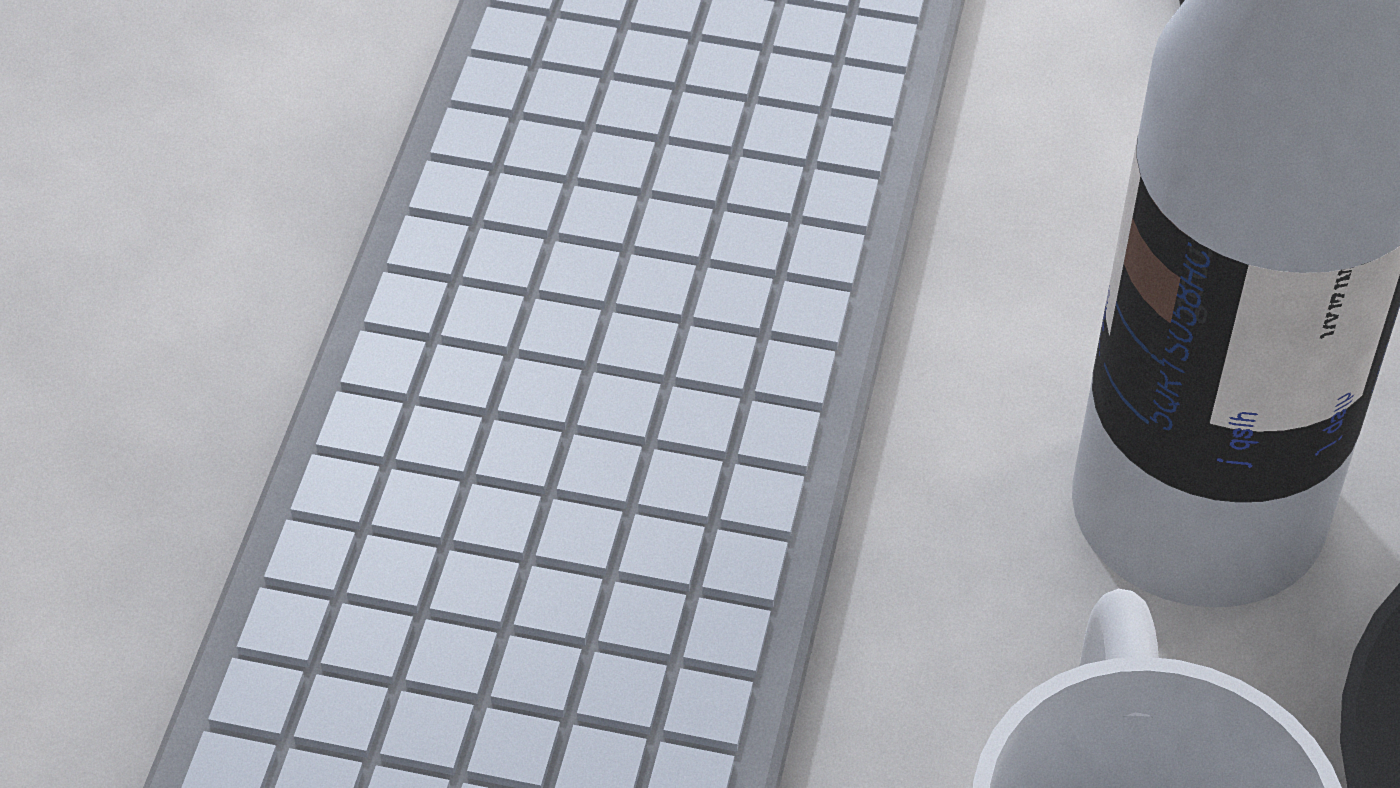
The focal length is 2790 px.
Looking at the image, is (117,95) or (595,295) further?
(117,95)

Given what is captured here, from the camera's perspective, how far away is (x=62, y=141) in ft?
2.37

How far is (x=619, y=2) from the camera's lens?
73.3 centimetres

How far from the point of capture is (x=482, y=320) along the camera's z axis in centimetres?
66.3

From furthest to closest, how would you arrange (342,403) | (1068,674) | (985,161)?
(985,161) → (342,403) → (1068,674)

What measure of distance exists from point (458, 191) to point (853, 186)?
9.8cm

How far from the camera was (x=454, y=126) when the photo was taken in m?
0.70

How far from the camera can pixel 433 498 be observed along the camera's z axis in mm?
630

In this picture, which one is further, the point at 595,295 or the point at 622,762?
the point at 595,295

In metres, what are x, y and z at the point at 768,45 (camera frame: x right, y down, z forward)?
(0.018, -0.091, 0.727)

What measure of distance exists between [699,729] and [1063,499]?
0.11 m

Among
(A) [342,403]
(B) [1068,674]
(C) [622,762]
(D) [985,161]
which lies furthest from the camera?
(D) [985,161]

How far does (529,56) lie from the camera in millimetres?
720

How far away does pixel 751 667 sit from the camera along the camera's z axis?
0.60 metres

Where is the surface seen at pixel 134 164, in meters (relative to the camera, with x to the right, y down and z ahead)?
(-0.146, -0.059, 0.717)

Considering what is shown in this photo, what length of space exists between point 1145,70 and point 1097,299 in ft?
0.27

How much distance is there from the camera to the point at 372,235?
68.4cm

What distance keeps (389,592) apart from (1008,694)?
13.9 cm

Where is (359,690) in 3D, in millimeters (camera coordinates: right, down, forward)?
(-73, 64, 598)

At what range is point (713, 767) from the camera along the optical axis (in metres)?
0.59

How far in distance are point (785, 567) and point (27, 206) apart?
0.739 ft

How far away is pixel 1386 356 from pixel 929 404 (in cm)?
11.4
